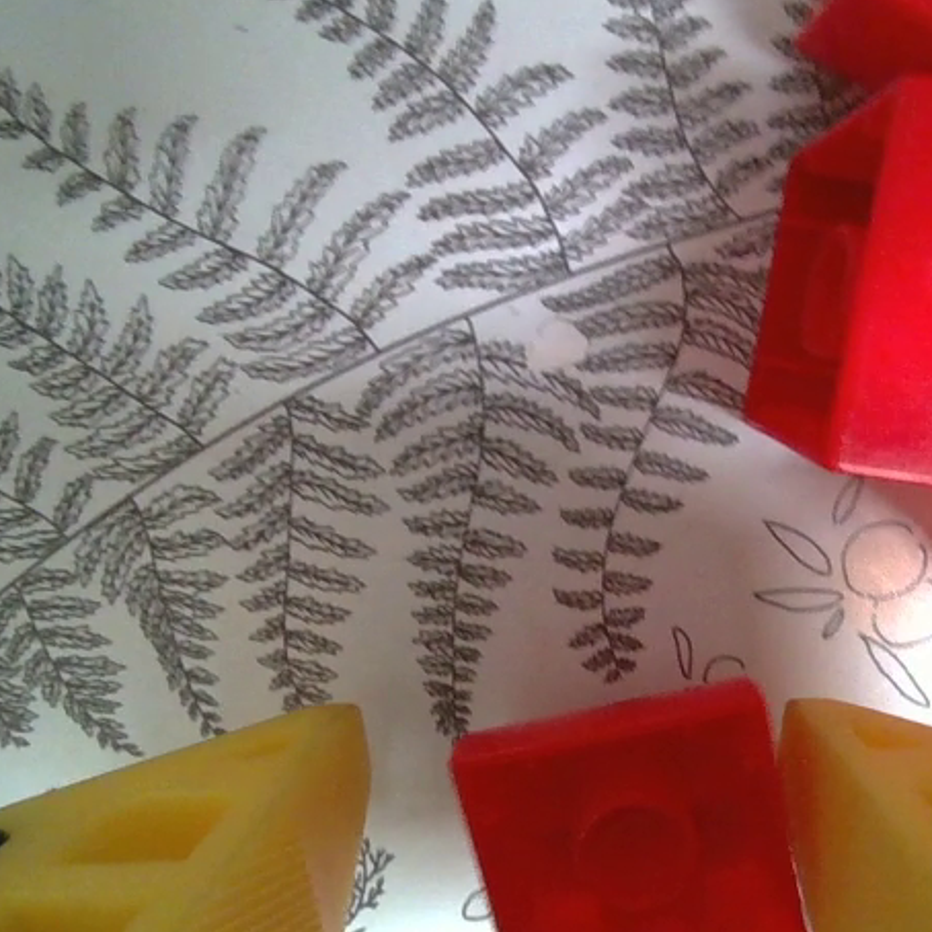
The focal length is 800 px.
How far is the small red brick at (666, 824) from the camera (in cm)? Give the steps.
Actual size ≈ 3.4 cm
Edges: (477, 856), (783, 805)
Size in pixels = sqrt((783 - 477)^2 + (856 - 805)^2) = 310 px
Depth = focal length * actual size / size in pixels = 800 * 3.4 / 310 = 8.8 cm
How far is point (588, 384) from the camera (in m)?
0.096
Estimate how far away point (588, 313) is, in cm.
9.5
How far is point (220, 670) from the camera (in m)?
0.102
